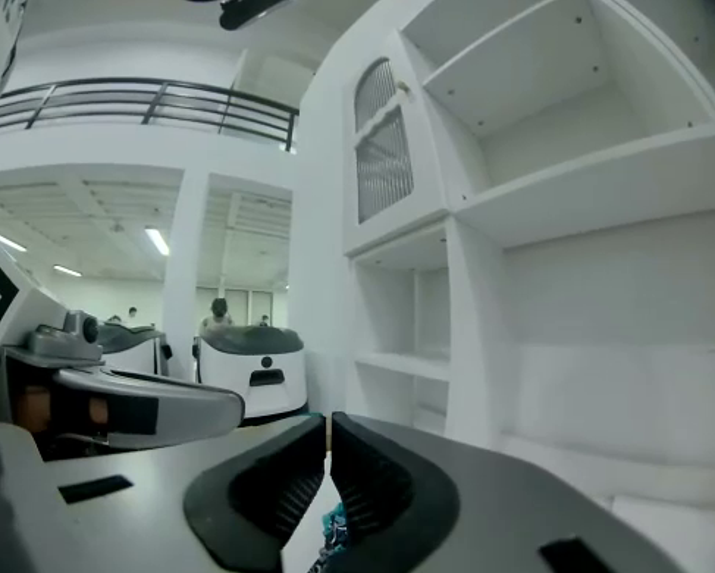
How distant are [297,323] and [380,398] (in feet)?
3.721

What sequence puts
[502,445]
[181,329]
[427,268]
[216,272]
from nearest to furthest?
[502,445], [427,268], [181,329], [216,272]

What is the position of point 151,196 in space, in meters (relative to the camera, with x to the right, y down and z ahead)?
(-2.300, -1.114, 1.849)

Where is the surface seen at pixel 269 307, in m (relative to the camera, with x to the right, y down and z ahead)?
(-1.418, 0.335, 3.391)

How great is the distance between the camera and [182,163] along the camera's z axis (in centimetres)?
145.1

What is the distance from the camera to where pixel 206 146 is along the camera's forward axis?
1569 mm

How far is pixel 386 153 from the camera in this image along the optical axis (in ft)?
1.626

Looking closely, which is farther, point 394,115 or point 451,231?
point 394,115

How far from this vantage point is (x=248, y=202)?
2.371 metres

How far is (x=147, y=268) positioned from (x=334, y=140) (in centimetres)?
376.6

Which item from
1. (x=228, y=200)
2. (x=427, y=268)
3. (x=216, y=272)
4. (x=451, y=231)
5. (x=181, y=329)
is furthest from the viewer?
(x=216, y=272)

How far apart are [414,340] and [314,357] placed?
78.9 cm

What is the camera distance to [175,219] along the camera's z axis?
141.3 centimetres

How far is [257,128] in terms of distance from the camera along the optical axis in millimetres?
2116

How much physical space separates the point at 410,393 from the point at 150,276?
14.465 ft

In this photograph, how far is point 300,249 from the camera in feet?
5.452

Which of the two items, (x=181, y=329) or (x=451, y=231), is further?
(x=181, y=329)

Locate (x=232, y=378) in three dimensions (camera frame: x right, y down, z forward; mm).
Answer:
(-563, 416, 860)

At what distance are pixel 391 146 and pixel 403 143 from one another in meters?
0.039

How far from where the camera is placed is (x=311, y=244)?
1.463m

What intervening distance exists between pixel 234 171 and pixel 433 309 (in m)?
2.009

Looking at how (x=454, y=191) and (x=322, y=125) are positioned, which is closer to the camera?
(x=454, y=191)

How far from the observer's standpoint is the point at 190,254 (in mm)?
1463
